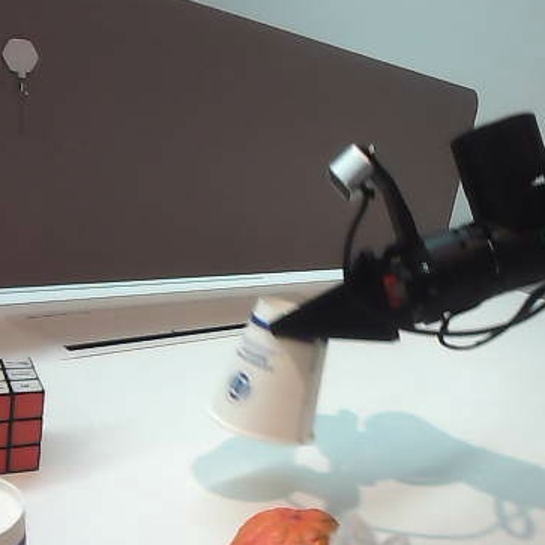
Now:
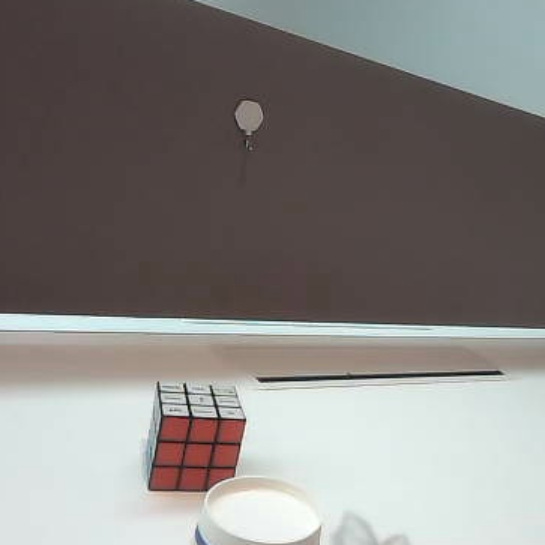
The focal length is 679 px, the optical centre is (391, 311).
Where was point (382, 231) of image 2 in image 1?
[192, 179]
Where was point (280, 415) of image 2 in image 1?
[90, 382]
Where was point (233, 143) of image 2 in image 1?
[5, 88]
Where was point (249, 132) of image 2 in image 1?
[23, 74]
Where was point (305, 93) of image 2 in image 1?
[84, 29]
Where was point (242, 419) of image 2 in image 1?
[40, 391]
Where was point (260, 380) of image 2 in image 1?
[70, 348]
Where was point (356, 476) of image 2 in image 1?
[182, 434]
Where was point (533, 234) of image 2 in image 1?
hidden
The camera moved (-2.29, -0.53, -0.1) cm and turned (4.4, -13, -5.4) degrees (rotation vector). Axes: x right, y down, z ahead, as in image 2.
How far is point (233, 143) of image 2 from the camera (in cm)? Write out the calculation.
Match in image 1: (5, 88)
Lens distortion: small
With the camera's turn undone = (5, 88) rotated by (-4.4, 13, 5.4) degrees = (211, 137)
Disparity in x = 211 - 233 = -22 px
Pixels from centre = 211 - 391 = -180 px
Depth = (focal length × move right - pixels from centre × move ahead) / disparity = (679 × (-2.29) - (-180) × (-0.1)) / (-22) = (-1554.91 - 18) / (-22) = -1572.91 / (-22) = 71.5 cm
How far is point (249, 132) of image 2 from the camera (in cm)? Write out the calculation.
Match in image 1: (23, 74)
Lens distortion: small
With the camera's turn undone = (23, 74) rotated by (-4.4, 13, 5.4) degrees = (227, 125)
Disparity in x = 227 - 249 = -22 px
Pixels from centre = 227 - 391 = -164 px
Depth = (focal length × move right - pixels from centre × move ahead) / disparity = (679 × (-2.29) - (-164) × (-0.1)) / (-22) = (-1554.91 - 16.4) / (-22) = -1571.31 / (-22) = 71.4 cm
